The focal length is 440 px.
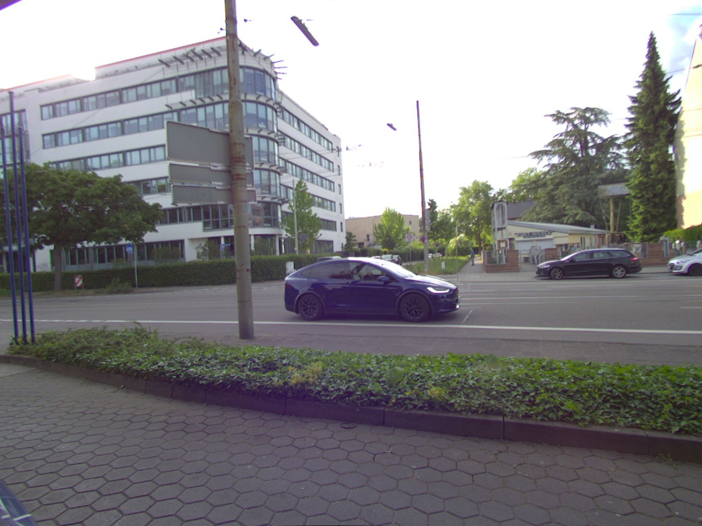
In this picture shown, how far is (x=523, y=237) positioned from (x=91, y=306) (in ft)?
122

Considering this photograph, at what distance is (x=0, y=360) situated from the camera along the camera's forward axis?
7.60 m

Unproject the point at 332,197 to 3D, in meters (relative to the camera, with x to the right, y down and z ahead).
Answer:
(-3.02, -10.05, 69.23)

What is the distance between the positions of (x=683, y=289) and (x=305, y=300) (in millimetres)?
12608

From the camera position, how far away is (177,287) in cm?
3315

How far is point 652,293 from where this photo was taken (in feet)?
46.9

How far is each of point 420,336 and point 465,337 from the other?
3.04 feet

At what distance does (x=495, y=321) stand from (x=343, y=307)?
12.6 ft

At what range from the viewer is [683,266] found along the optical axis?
2206 cm

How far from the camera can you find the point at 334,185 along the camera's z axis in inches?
2793

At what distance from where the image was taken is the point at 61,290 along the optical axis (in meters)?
32.0

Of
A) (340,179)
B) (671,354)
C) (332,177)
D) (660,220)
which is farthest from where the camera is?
(340,179)

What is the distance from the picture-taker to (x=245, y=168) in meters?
9.21

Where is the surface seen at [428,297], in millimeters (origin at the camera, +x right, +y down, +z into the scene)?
(1967, 865, 11247)

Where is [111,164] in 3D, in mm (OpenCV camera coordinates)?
(-24751, -9881, 44219)

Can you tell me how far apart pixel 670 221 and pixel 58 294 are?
50.5m

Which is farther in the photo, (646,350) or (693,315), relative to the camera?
(693,315)

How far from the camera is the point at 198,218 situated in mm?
42188

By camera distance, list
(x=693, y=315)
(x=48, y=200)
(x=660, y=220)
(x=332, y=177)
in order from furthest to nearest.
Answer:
(x=332, y=177)
(x=660, y=220)
(x=48, y=200)
(x=693, y=315)

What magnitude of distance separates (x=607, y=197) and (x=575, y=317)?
5493 cm

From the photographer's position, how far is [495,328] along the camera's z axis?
9.85 metres

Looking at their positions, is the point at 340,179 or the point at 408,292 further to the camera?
the point at 340,179
